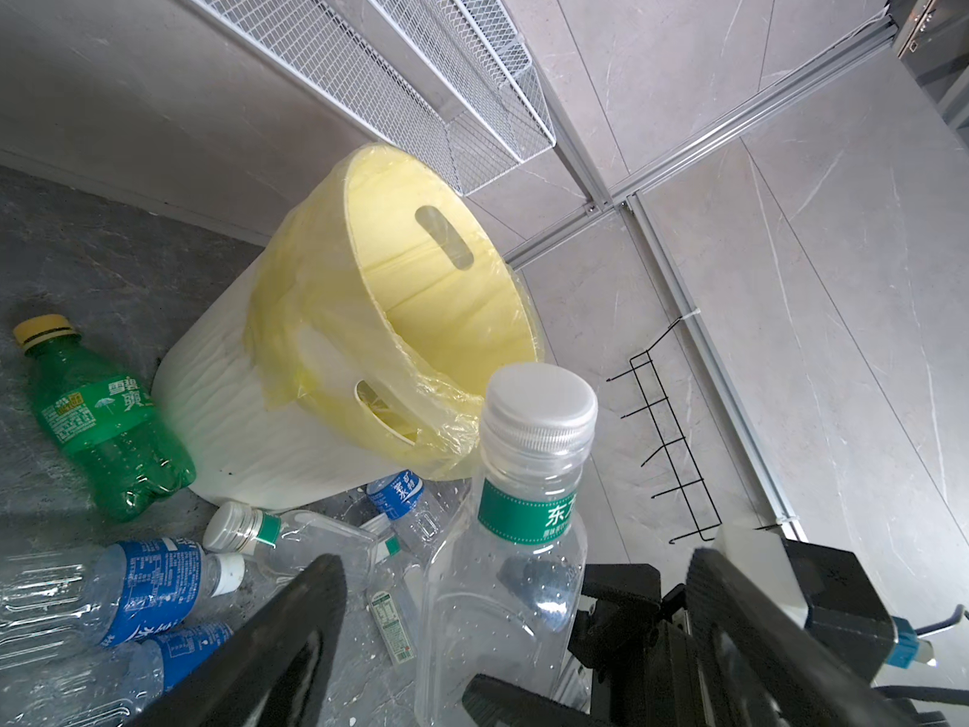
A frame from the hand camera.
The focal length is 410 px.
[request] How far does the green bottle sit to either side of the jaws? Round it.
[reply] Left: 32 centimetres.
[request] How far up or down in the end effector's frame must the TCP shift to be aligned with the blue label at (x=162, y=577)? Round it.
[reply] Down: 19 centimetres.
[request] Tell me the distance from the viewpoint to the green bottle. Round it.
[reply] 31 centimetres.
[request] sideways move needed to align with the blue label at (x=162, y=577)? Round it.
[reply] Left: 26 centimetres.
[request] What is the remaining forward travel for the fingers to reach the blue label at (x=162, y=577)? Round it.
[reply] 14 centimetres.
